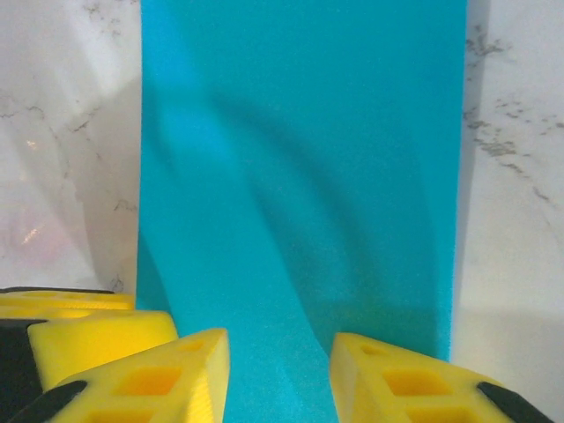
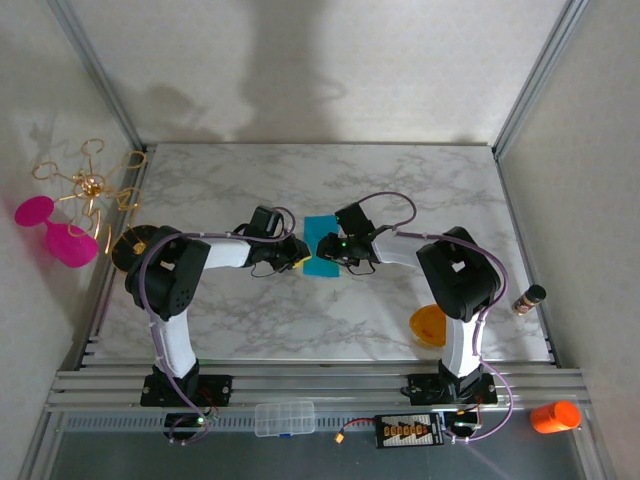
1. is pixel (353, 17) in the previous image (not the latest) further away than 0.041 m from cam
yes
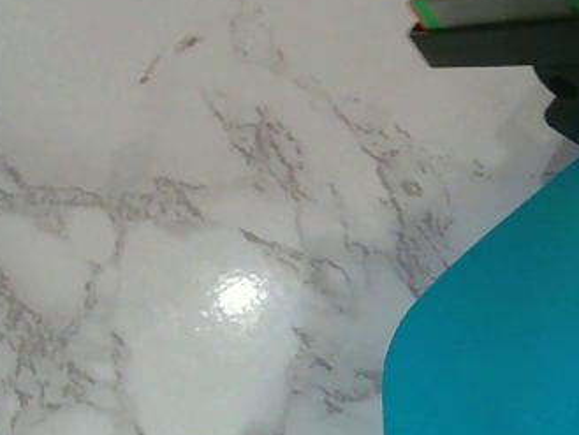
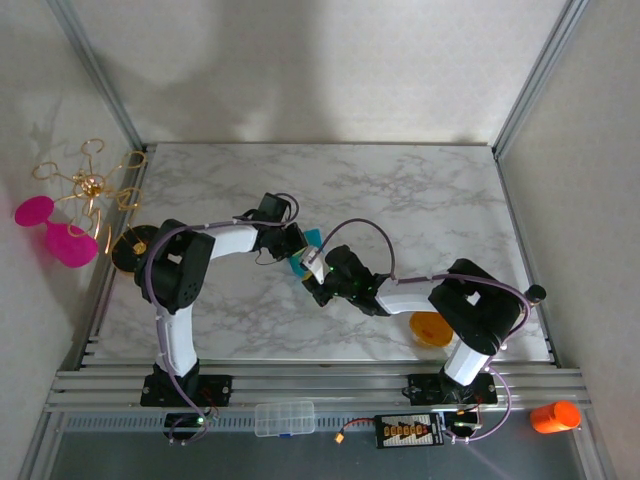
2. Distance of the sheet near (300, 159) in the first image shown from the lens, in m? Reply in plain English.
0.089 m.
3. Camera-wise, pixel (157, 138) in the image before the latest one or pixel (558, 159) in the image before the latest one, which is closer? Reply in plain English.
Pixel (558, 159) in the image before the latest one, it seems.
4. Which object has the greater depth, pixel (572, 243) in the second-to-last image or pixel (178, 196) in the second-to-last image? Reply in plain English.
Pixel (178, 196) in the second-to-last image is more distant.
